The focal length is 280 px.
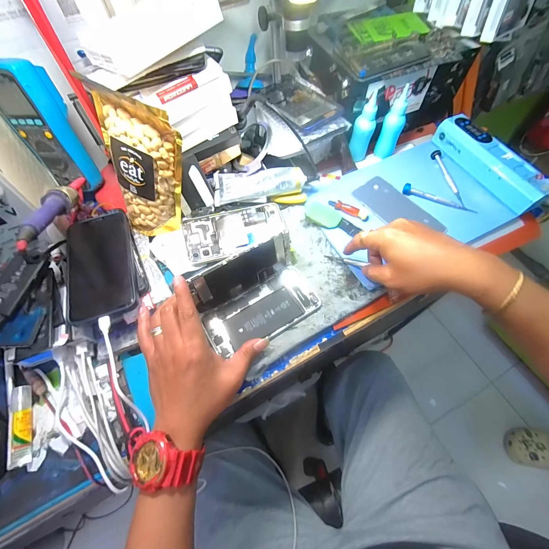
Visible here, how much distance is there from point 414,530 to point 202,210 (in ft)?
1.903

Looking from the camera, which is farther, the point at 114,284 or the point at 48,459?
the point at 114,284

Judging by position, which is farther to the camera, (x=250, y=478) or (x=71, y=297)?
(x=250, y=478)

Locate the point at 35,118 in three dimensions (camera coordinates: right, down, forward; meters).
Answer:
(-0.324, -0.212, 0.379)

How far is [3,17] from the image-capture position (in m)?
0.374

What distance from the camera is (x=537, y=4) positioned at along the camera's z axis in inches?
26.10

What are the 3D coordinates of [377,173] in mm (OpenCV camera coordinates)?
(186, -183, 505)

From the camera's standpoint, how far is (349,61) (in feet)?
1.376

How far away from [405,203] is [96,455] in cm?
55.3

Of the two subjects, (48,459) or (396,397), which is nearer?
(48,459)

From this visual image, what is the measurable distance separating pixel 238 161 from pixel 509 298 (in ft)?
1.374

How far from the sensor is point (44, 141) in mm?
405

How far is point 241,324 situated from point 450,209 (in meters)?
0.385

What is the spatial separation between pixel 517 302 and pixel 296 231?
0.286 m

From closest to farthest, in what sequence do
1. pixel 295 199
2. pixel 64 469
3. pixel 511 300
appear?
pixel 511 300, pixel 64 469, pixel 295 199

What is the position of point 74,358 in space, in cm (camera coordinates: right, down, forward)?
(-24.5, 10.3, 34.3)

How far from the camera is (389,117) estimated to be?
471mm

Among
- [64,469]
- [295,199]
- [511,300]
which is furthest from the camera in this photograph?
[295,199]

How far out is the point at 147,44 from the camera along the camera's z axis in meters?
0.342

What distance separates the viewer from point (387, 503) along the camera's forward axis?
0.458m

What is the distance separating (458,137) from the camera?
0.496 metres

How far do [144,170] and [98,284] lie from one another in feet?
0.560

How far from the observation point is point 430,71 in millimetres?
463
